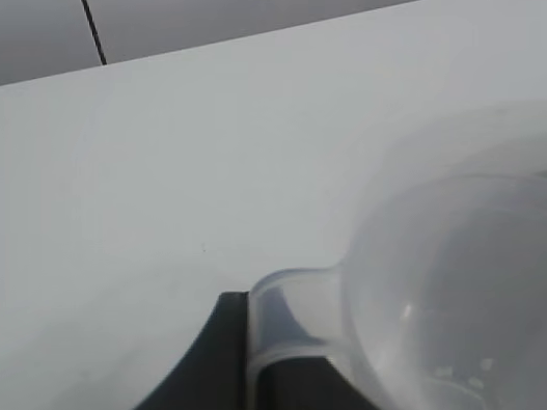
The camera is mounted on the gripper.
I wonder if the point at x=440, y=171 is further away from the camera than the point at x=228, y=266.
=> yes
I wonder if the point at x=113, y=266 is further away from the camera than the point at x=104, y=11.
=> no
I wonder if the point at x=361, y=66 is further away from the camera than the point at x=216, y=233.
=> yes
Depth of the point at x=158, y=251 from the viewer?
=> 24 cm
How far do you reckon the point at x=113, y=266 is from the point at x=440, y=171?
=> 16 cm
